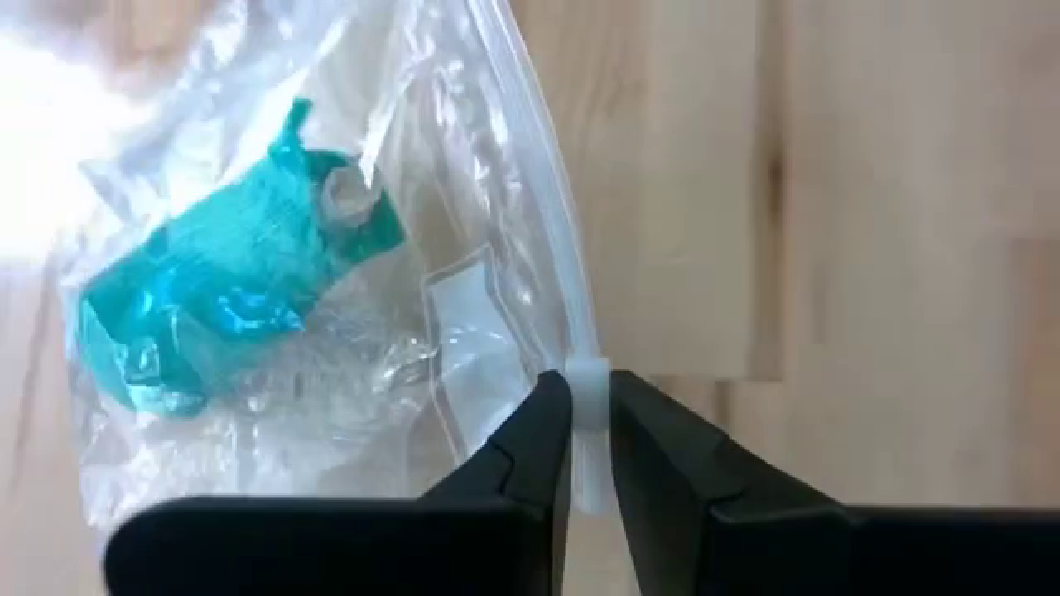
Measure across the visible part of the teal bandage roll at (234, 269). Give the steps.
Real span ≈ 10.5 cm
Endpoints: (100, 385), (355, 166)
Span in the image = √((355 − 100)² + (385 − 166)²) = 336 px
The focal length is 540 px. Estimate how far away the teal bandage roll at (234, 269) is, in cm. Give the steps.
Depth = focal length × real span / span in the image = 540 × 10.5 / 336 = 16.9 cm
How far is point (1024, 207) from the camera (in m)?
0.16
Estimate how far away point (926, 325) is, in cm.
16.2
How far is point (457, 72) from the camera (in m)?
0.19
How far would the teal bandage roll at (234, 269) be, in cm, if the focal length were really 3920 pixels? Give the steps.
Depth = focal length × real span / span in the image = 3920 × 10.5 / 336 = 122.5 cm
